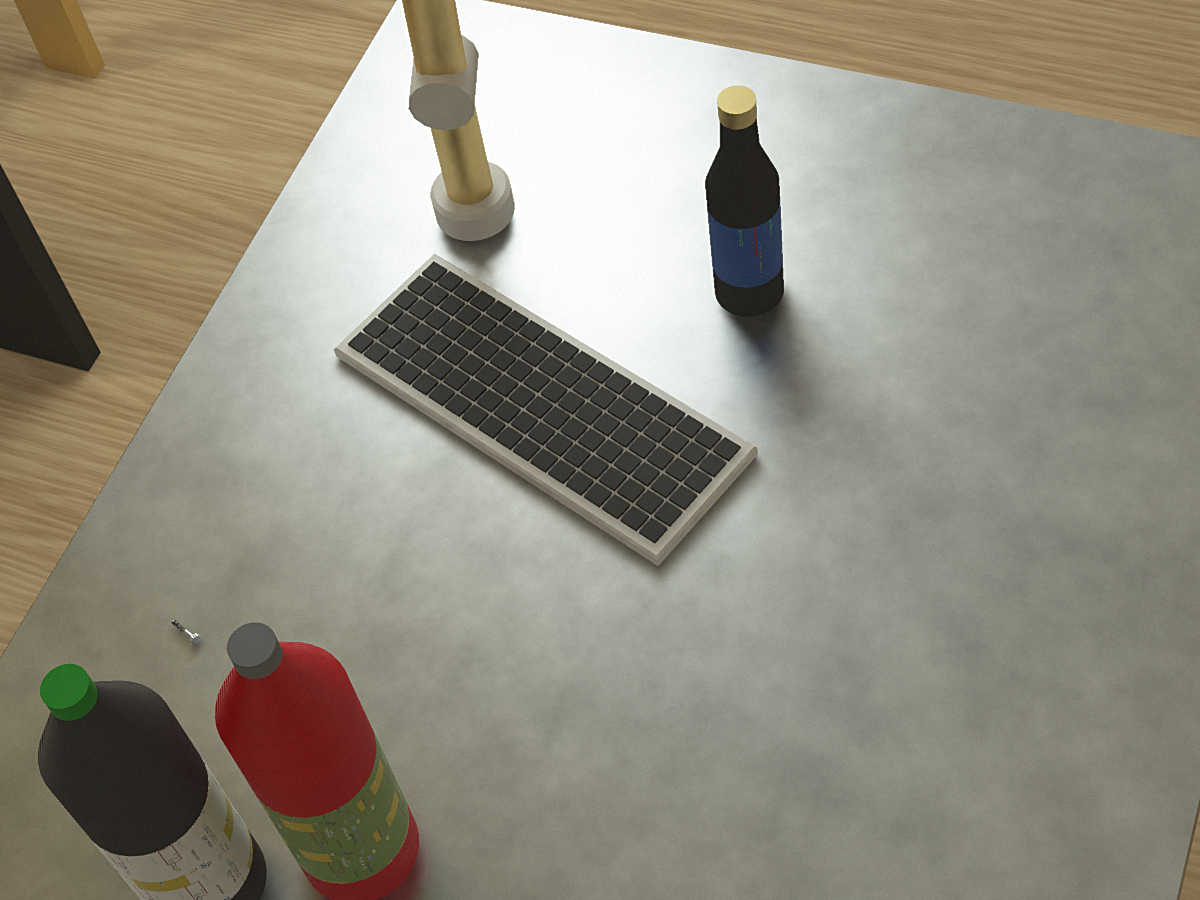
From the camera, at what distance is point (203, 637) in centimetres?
151.5

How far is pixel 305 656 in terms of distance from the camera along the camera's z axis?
118.7 centimetres

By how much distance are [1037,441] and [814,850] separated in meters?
0.39

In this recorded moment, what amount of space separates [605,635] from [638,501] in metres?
0.12

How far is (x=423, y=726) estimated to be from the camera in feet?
4.76

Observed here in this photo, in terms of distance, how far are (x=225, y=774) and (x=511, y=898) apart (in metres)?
0.24

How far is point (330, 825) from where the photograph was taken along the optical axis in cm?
126.4

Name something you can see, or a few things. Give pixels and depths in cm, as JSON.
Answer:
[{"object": "keyboard", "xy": [548, 407], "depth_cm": 158.4}]

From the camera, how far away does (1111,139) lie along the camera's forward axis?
1704mm

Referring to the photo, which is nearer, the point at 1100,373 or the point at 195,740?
the point at 195,740

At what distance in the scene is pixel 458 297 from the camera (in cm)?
166.4

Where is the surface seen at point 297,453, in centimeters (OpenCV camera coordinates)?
(-25.4, 0.3, 160.6)

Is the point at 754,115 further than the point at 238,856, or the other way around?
the point at 754,115

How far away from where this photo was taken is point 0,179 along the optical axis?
7.925 ft

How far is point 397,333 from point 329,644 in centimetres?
29.4

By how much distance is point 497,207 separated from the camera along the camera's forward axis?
1693 mm

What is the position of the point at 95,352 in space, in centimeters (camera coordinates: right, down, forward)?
(-71.6, -13.8, 271.9)
